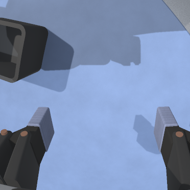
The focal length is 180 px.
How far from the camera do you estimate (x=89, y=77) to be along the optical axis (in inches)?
10.20

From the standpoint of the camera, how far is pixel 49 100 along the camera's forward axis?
280 millimetres

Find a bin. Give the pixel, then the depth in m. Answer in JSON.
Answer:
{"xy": [2, 47], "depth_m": 0.261}

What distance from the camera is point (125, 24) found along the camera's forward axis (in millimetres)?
229

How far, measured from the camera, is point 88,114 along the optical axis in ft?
0.911

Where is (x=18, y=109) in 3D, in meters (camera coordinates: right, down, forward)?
(-0.132, 0.025, 0.294)

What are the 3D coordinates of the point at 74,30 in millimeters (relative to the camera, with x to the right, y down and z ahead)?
(-29, -89, 242)

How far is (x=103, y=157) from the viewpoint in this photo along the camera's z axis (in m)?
0.299

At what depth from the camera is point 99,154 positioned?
0.979ft

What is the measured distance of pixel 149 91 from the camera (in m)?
0.253

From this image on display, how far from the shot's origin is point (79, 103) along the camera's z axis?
0.898ft
